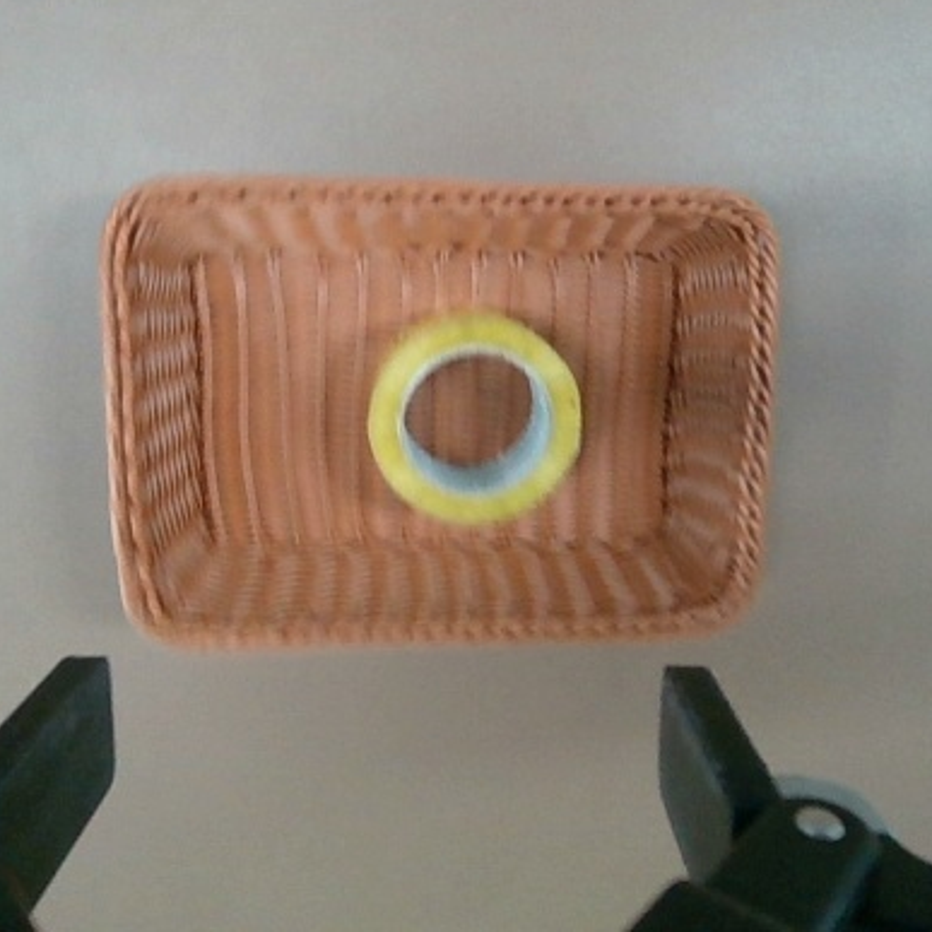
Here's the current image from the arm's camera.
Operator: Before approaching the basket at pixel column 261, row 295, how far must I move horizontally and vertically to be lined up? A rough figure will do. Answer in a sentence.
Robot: Move 0.10 m to the left and 0.07 m up to align with the basket.
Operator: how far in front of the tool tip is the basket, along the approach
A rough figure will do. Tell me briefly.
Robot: 0.37 m or so.
